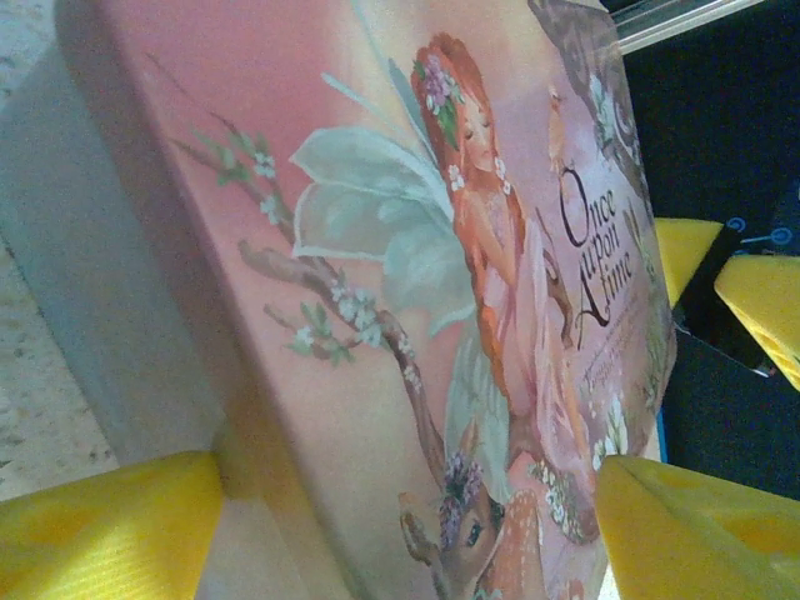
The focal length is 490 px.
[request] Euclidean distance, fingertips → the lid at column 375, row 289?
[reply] Roughly 37 millimetres.
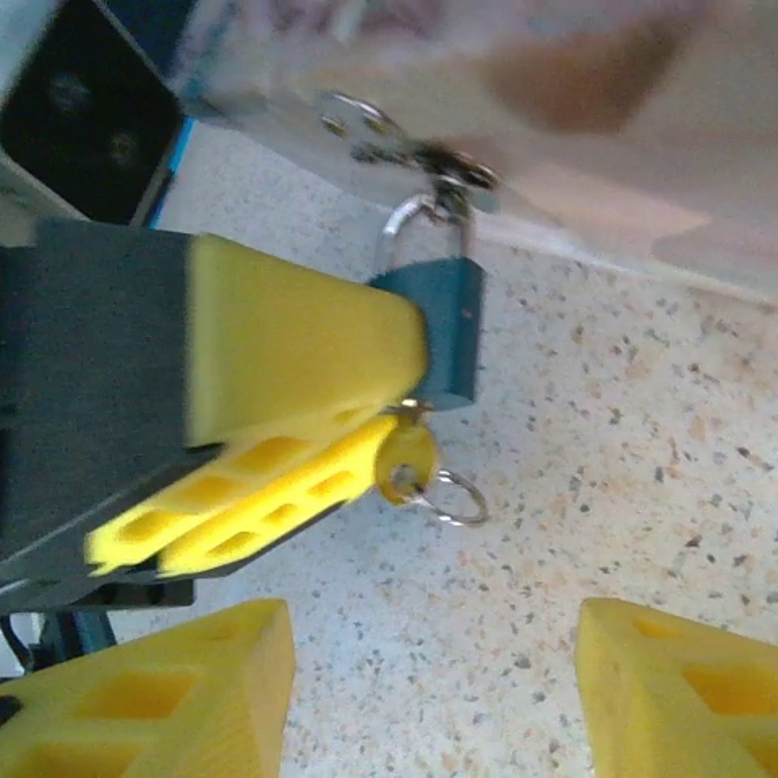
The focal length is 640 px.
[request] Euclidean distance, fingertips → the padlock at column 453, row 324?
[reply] Roughly 50 millimetres.
